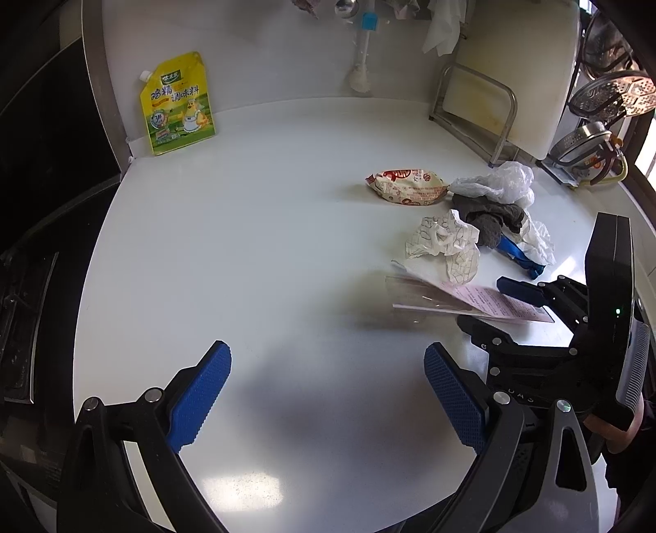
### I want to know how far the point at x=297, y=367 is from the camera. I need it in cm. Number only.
17.0

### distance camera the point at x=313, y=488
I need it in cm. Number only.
12.1

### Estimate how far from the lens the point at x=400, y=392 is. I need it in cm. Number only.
16.3

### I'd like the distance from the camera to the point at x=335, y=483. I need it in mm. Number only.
124

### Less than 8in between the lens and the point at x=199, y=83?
no

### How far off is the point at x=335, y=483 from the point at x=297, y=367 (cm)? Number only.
8.9

